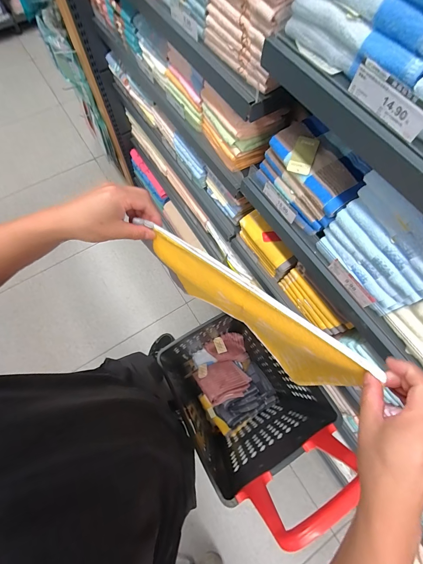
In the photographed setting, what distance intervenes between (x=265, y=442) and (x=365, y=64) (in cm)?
96.3

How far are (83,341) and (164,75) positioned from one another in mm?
1359

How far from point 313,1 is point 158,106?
0.810 meters

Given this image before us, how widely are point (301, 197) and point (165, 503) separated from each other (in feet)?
1.789

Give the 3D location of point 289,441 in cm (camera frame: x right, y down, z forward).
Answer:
(23.0, 46.8, 80.2)

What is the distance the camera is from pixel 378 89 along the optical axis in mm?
307

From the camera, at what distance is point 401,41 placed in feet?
0.926

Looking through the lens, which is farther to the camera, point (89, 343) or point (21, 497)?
point (89, 343)

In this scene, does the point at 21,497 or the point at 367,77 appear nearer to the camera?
the point at 21,497

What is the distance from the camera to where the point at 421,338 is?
18.38 inches

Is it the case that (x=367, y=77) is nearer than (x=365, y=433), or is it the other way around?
(x=365, y=433)

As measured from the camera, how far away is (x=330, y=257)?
54.5 cm

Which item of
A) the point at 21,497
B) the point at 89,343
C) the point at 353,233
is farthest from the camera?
the point at 89,343

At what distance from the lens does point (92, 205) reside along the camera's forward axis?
1.129ft

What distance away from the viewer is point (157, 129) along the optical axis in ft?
3.677

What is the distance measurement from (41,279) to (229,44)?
1710 mm

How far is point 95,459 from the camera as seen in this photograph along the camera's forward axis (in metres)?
0.268

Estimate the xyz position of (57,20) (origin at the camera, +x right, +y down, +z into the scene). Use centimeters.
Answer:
(-65.6, -111.4, 116.7)

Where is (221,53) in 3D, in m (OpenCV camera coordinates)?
(0.020, -0.434, 0.522)

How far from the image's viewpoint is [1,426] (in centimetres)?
23.1

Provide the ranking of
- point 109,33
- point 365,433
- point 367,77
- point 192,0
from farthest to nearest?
point 109,33 > point 192,0 > point 367,77 > point 365,433

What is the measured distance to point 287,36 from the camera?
1.250ft

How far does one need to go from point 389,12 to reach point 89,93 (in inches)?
60.99
